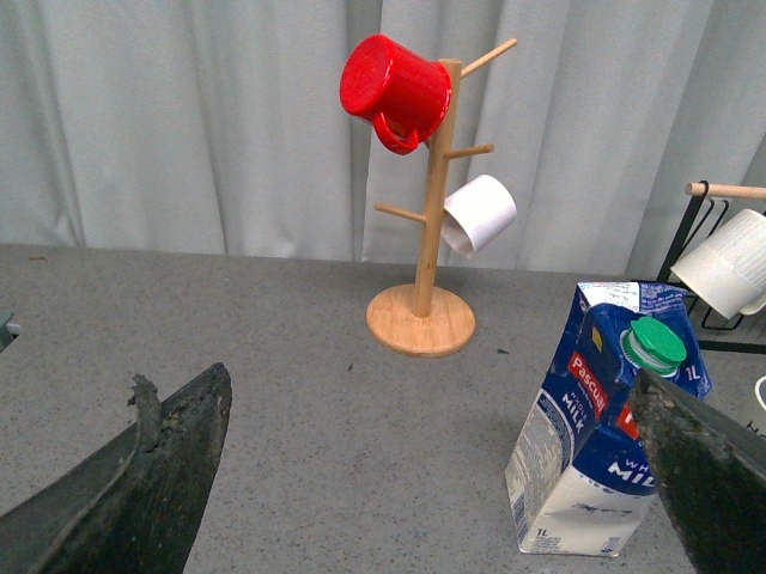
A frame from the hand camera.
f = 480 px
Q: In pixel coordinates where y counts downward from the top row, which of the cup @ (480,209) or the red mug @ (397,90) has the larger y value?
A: the cup
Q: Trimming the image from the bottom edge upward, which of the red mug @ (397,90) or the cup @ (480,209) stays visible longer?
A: the red mug
